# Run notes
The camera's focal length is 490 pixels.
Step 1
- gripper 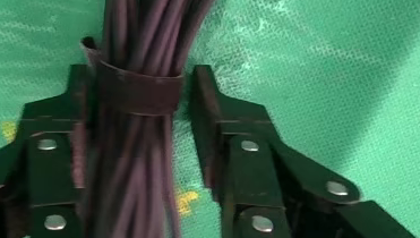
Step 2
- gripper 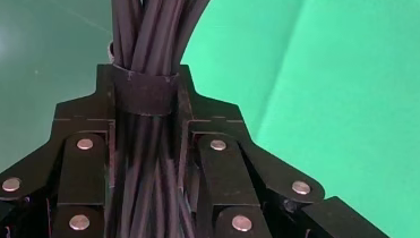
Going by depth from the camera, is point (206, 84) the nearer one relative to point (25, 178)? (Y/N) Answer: N
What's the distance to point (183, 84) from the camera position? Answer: Close to 153 millimeters.
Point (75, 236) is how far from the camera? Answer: The camera is 91 millimeters from point (75, 236).
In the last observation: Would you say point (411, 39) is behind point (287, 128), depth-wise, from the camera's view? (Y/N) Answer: N
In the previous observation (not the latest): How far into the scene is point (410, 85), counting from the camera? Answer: Somewhere near 176 millimeters.
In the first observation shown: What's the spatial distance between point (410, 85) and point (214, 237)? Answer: I'd say 87 millimeters.
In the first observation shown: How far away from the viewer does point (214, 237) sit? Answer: About 194 millimeters.
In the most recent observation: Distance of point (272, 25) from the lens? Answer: It's roughly 422 millimeters from the lens.
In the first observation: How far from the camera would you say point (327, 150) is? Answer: 182 millimeters from the camera.
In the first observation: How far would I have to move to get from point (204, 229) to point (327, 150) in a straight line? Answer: My estimate is 53 millimeters.
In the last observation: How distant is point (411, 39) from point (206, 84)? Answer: Around 180 millimeters, point to point.
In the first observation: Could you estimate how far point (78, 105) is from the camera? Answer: Roughly 134 millimeters from the viewpoint.
